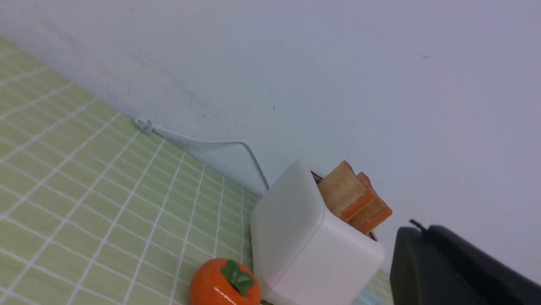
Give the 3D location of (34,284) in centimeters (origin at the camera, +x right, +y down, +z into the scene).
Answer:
(-21.5, 11.4, 34.5)

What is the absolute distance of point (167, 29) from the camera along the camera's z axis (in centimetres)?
75.2

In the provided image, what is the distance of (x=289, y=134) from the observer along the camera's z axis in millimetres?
840

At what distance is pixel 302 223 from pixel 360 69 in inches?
16.44

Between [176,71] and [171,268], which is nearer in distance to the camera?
[171,268]

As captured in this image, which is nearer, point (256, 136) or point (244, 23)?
point (244, 23)

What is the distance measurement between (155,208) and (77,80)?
38.3 centimetres

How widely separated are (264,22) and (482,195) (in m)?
0.65

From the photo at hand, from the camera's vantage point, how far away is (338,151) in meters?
0.86

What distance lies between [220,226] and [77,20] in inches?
19.08

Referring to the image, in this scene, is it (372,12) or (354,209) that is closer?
(354,209)

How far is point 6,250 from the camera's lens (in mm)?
354

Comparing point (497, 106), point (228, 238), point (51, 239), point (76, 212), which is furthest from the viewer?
point (497, 106)

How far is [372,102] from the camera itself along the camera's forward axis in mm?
821

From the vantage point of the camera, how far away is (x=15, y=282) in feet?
1.10

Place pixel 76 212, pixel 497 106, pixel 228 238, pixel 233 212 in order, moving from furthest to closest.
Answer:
pixel 497 106 > pixel 233 212 > pixel 228 238 > pixel 76 212

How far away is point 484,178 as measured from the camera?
2.946 ft

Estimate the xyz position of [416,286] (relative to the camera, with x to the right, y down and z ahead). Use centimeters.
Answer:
(3.3, 3.0, 8.8)

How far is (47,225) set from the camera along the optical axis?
40.9cm

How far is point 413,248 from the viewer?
0.10 m

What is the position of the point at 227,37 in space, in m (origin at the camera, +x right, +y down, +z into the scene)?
(-0.090, -0.238, 0.762)

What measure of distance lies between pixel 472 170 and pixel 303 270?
23.00 inches

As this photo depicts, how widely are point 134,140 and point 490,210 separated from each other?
827 millimetres
